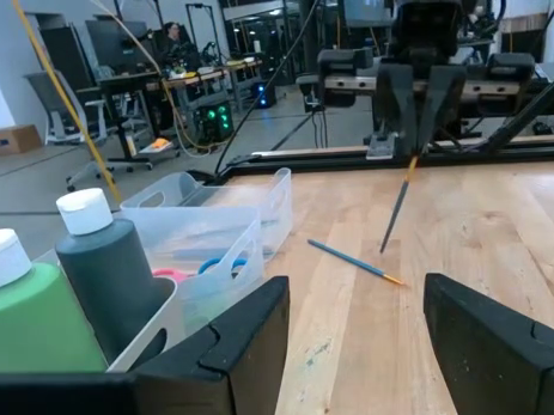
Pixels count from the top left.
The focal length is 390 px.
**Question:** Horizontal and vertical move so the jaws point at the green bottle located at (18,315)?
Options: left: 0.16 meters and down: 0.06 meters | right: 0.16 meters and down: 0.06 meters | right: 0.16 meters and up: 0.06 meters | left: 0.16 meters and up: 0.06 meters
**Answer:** left: 0.16 meters and down: 0.06 meters

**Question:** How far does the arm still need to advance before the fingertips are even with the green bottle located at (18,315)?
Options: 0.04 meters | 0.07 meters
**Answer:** 0.07 meters

